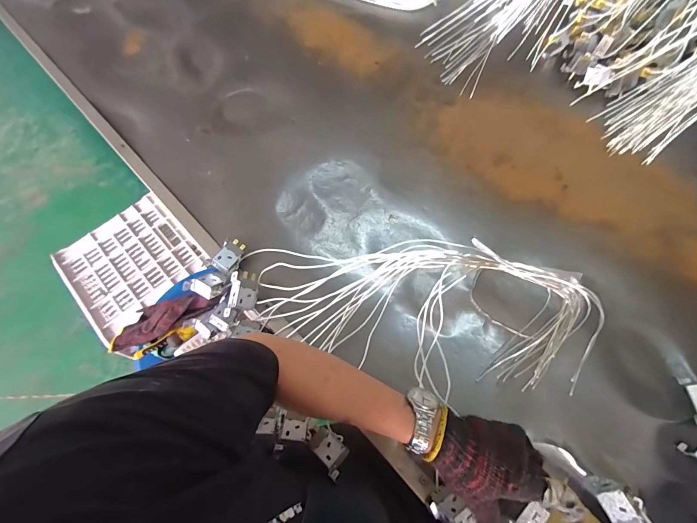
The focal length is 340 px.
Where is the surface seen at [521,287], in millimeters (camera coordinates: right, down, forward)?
(275, 41, 543)

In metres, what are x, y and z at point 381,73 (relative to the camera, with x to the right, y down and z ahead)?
(0.074, -0.425, 0.775)

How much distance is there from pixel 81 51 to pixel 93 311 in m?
0.654

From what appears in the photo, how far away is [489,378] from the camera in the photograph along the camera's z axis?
19.13 inches

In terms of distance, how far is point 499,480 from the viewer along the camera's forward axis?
347mm

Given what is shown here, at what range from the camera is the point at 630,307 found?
526mm

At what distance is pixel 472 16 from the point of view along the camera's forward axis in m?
0.726

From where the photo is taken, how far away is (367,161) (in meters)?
0.675

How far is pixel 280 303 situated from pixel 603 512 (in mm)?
480

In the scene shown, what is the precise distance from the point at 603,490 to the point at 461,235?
0.380 m

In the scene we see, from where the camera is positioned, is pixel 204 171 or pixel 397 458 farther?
pixel 204 171

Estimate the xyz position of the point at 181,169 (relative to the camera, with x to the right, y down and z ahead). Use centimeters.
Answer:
(-32.6, -18.0, 66.7)

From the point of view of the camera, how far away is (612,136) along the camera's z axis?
668mm

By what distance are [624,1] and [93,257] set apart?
4.590 feet

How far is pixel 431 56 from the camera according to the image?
0.758 meters

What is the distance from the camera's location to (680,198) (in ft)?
2.028

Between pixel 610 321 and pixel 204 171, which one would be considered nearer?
pixel 610 321

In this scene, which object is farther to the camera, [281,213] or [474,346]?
[281,213]

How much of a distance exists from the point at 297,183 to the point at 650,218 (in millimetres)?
633

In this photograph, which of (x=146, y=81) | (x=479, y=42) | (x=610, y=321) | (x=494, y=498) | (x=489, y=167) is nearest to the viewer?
(x=494, y=498)

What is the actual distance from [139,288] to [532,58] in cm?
106.0

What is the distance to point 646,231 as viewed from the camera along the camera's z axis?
585 mm

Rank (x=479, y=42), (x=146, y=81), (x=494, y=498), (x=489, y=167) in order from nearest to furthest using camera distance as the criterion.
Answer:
(x=494, y=498) → (x=489, y=167) → (x=479, y=42) → (x=146, y=81)
